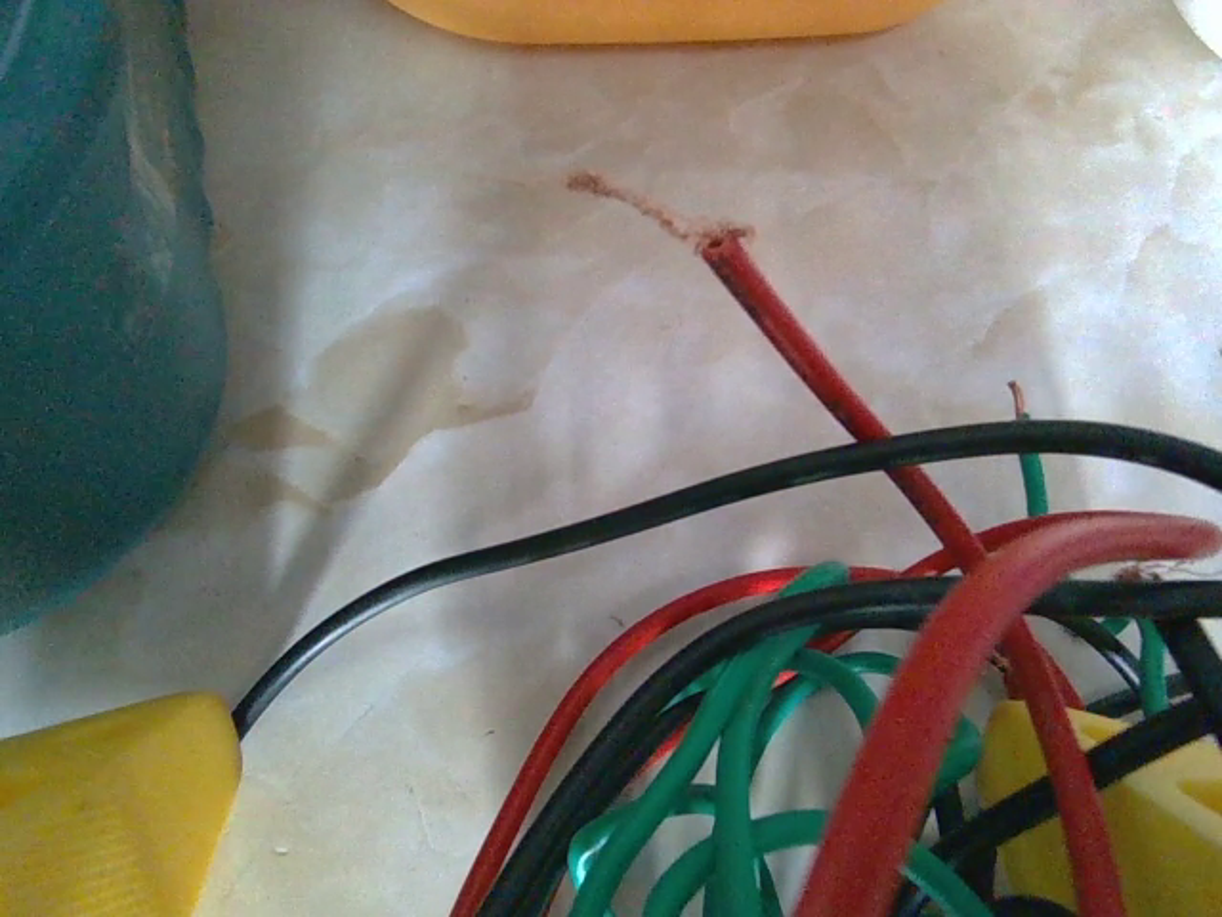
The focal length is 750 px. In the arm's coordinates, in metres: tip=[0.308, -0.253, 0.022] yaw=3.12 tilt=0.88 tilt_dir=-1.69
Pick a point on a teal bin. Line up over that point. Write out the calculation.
Teal bin: pixel (111, 325)
Going straight down, the gripper lands at: (604, 739)
Error right in the image ≈ -0.054 m
Error up in the image ≈ 0.035 m
Image right, in the arm's axes = (cos(yaw), sin(yaw)) = (cos(3.12), sin(3.12)) = (-1.000, 0.022)
Image up, in the arm's axes = (-sin(yaw), cos(yaw)) = (-0.022, -1.000)
Move = error right * image right + error up * image up = -0.054 * (-1.000, 0.022) + 0.035 * (-0.022, -1.000) = (0.053, -0.036) m
Target = tip + move = (0.308, -0.253) + (0.053, -0.036) = (0.361, -0.289) m
Length of the move = sqrt(0.053^2 + (-0.036)^2) = 0.064 m
Lined up before moving (within 0.02 m)? 0.064 >= 0.02, so no
